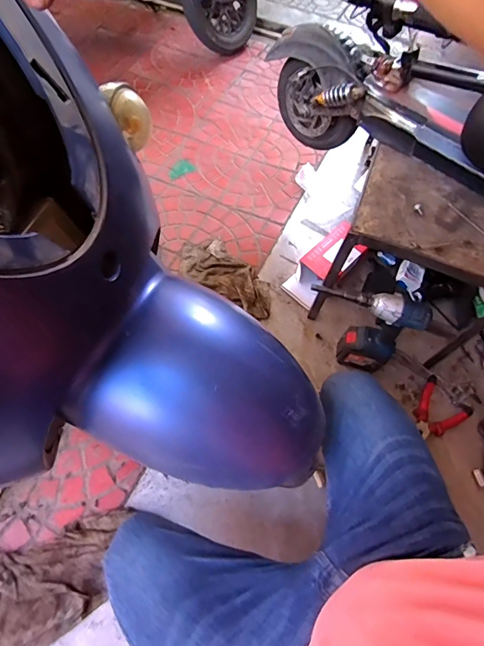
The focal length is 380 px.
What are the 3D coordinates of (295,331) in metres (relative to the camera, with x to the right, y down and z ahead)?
(0.150, 0.024, 1.055)

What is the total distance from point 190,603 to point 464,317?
1047 millimetres

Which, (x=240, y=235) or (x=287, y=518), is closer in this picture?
(x=287, y=518)

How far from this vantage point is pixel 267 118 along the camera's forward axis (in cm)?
152.7

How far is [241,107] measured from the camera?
5.182 feet

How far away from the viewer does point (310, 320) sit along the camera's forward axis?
42.08 inches

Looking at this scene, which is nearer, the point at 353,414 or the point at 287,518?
the point at 353,414

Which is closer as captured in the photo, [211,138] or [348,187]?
[348,187]

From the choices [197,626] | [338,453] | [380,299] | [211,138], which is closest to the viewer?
[197,626]

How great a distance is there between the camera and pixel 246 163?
140.4 centimetres

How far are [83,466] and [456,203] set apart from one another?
99.9cm

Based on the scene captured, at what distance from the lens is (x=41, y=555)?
2.492 ft

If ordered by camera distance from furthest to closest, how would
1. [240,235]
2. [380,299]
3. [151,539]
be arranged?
[240,235] → [380,299] → [151,539]

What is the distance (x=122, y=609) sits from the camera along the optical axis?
1.789 ft

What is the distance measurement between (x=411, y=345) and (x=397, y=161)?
19.86 inches

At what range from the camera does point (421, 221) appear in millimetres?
787

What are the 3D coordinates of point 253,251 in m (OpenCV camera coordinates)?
(0.035, -0.220, 1.174)

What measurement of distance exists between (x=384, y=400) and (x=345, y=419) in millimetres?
79

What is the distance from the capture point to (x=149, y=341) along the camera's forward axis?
0.415 metres

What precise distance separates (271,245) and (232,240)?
12.5 centimetres

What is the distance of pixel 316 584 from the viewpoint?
517mm

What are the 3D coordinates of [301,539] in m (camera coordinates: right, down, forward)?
(0.130, 0.473, 0.825)

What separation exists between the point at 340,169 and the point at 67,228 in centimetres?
122.2
